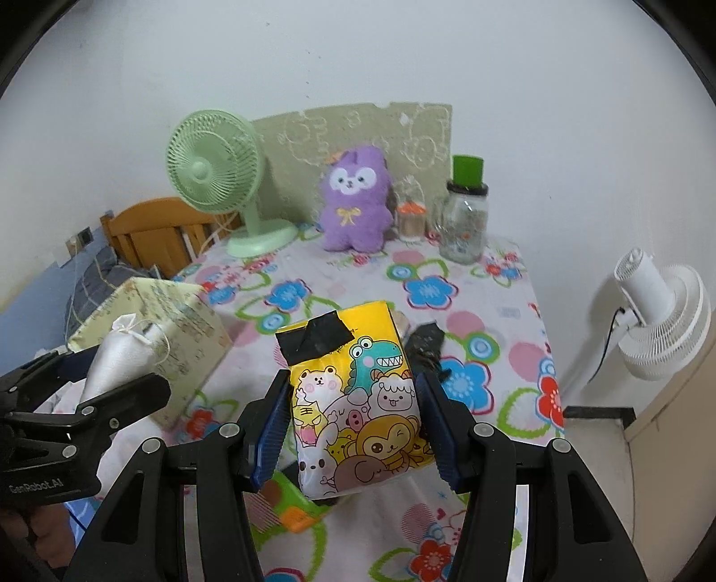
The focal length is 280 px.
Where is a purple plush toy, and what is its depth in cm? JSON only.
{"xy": [355, 199], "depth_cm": 47.5}
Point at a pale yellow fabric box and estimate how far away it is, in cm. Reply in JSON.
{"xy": [179, 322], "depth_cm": 24.9}
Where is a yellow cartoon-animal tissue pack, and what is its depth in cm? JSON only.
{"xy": [358, 403], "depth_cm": 9.8}
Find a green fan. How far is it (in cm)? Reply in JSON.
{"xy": [215, 179], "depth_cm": 40.3}
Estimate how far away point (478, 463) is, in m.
0.064
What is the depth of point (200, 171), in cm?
38.7
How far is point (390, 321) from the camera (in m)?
0.117
